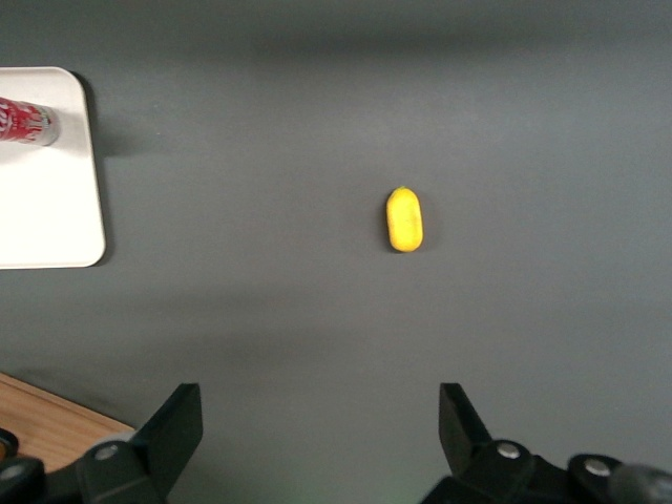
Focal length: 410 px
Query: Please estimate how far the coke bottle at (x=26, y=121) lies from the lemon at (x=404, y=219). Reply in plain English.
Result: The estimated distance from the lemon at (x=404, y=219) to the coke bottle at (x=26, y=121) is 0.474 m.
Query: Please determine how far apart the surface at (x=90, y=439) and the surface at (x=403, y=159) are. Reply in plain English.
Result: The 3D distance between the surface at (x=90, y=439) and the surface at (x=403, y=159) comes to 0.587 m.
Query: The surface at (x=33, y=82) — depth? Reply in plain English.
Result: In this image, the depth of the surface at (x=33, y=82) is roughly 0.526 m.
Query: Where along the depth axis is the lemon at (x=404, y=219), counting from the camera? Reply in plain English.
Result: From the viewpoint of this photo, the lemon at (x=404, y=219) is 0.523 m away.
